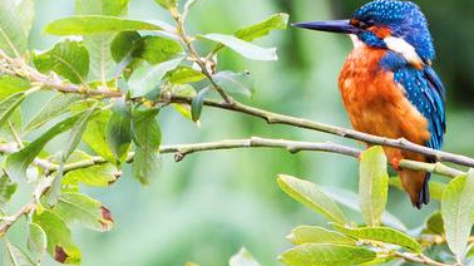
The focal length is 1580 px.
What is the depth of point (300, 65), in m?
1.457
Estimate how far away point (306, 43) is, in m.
1.438
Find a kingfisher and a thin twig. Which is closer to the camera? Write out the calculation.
Kingfisher: at (391, 82), depth ≈ 99.0 cm
Thin twig: at (413, 148), depth ≈ 81.3 cm
Comparison: 81.3 < 99.0
Closer: thin twig
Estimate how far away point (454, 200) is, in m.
0.770
